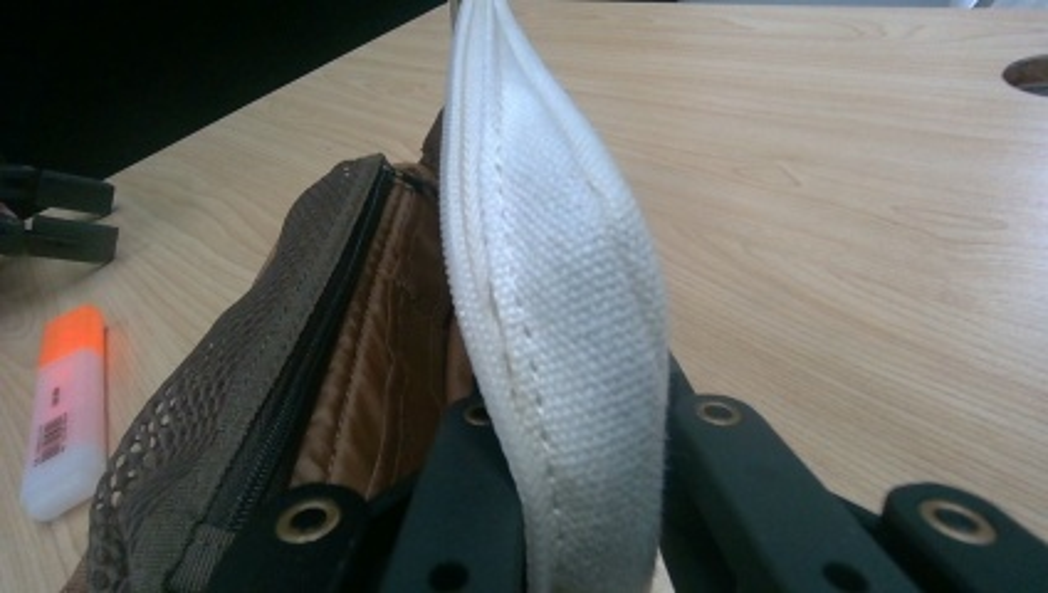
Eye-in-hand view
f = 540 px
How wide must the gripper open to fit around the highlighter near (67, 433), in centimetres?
2.6

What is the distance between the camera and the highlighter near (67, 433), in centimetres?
20.7

